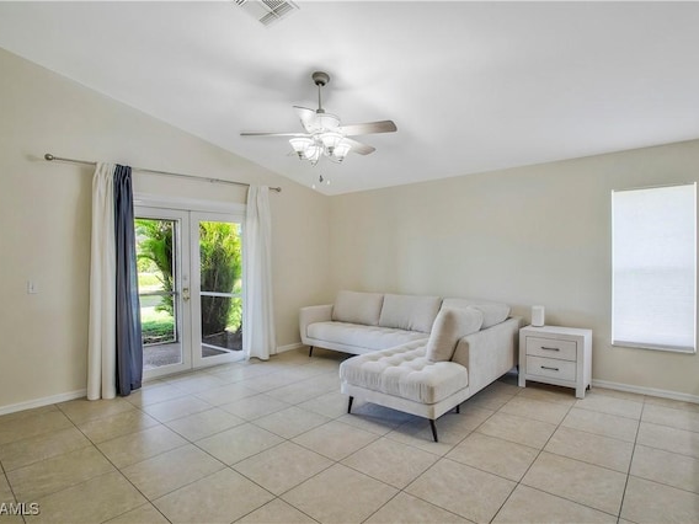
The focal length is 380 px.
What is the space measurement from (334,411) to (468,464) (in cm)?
131

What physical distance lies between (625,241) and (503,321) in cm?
142

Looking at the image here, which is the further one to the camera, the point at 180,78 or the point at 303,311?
the point at 303,311

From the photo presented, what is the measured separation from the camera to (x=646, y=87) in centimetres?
286

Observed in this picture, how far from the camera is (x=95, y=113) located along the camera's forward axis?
390 centimetres

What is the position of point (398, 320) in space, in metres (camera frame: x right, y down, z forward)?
(0.64, 0.78, 5.04)

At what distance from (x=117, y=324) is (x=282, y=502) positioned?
2.74 m

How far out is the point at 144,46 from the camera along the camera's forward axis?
316 cm

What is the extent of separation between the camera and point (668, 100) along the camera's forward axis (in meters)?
2.97

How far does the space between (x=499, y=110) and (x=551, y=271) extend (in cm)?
190

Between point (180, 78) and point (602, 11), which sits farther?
point (180, 78)

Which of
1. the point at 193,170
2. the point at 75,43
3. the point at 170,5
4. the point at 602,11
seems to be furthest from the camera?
the point at 193,170

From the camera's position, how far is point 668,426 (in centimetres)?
306

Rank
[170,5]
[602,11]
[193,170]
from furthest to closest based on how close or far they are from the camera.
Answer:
1. [193,170]
2. [170,5]
3. [602,11]

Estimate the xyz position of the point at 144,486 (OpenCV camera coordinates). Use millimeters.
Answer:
(-1260, 1382, 2335)

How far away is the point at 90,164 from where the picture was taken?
3.86 m

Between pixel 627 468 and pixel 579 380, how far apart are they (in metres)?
1.26

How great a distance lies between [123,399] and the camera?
383cm

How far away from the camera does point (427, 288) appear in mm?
5238

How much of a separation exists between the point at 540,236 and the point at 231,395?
3.77 m

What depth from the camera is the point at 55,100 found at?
12.1 feet

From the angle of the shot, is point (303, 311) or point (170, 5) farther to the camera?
point (303, 311)

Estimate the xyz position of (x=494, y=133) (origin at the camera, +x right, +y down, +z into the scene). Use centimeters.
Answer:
(145, -129, 382)
